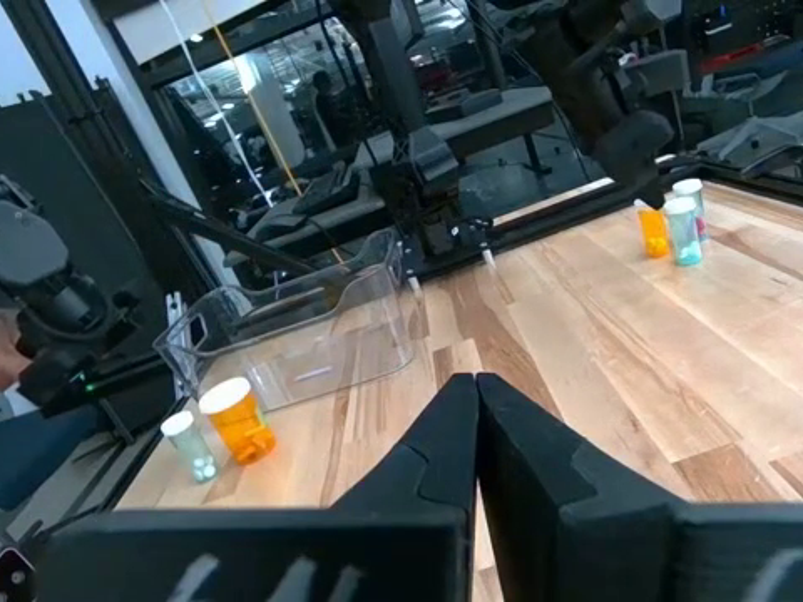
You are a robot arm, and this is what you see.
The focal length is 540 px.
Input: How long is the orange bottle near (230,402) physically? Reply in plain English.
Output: In the real world, the longest dimension of the orange bottle near (230,402) is about 7.5 centimetres.
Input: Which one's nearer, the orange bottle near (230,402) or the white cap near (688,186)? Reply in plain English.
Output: Measured from the camera, the closer of the orange bottle near (230,402) and the white cap near (688,186) is the orange bottle.
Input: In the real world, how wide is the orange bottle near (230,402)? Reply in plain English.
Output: The width of the orange bottle near (230,402) is 3.9 centimetres.
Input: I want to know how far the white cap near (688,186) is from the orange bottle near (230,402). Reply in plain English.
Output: Measured point to point, the white cap near (688,186) and the orange bottle near (230,402) are 49.3 centimetres apart.
